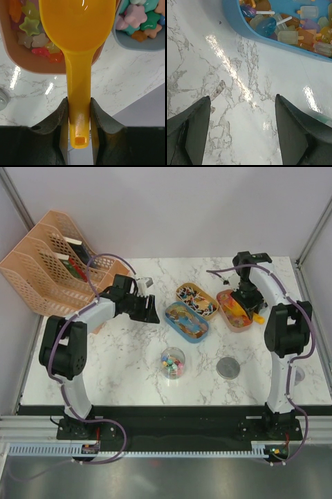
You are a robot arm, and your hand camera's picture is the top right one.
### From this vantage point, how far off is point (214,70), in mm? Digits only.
198

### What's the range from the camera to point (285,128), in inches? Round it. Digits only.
4

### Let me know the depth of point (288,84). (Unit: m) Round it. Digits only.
0.25

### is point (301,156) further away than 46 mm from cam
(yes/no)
yes

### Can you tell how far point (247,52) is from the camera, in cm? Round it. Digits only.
21

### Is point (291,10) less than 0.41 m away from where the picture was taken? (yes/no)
yes

